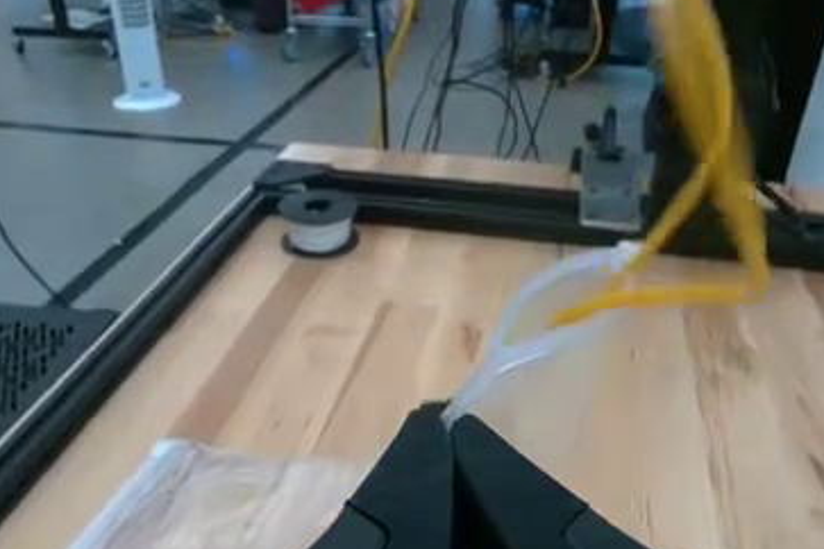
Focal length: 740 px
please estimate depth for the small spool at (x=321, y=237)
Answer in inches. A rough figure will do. Roughly 24 inches from the viewpoint.
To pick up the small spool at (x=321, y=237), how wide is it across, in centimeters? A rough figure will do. 5 centimeters
